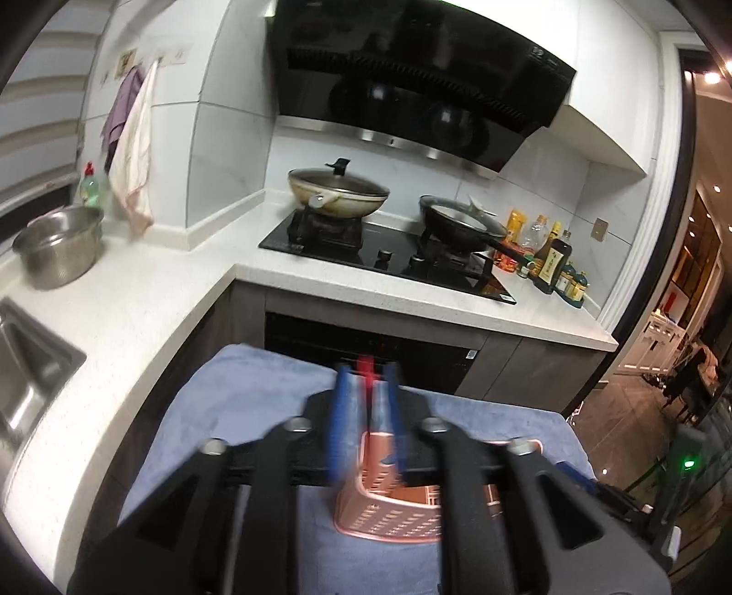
How far away does the point at (170, 135) sit from the point where this was shot? [centimetres]
43.7
What's the depth to the point at (212, 405)? [centimetres]
33.4
please estimate depth for the point at (264, 120)
[centimetres]
81.1
Of the point at (496, 366) and the point at (400, 166), which lies nearer to the camera?
point at (496, 366)
Straight-line distance, the point at (433, 164) to the point at (496, 366)? [centimetres]
78.9
Camera-to-point at (465, 347) range? [centimetres]
73.3
